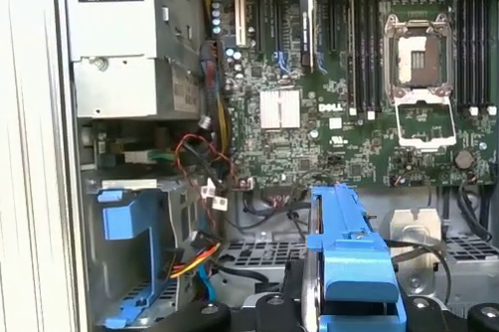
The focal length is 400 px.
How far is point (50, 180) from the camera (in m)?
0.47
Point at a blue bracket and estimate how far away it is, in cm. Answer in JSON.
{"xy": [129, 214], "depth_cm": 31.7}
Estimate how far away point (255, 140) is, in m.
0.45
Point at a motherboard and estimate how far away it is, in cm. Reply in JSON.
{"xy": [357, 38], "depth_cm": 43.9}
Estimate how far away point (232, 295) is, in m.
0.38
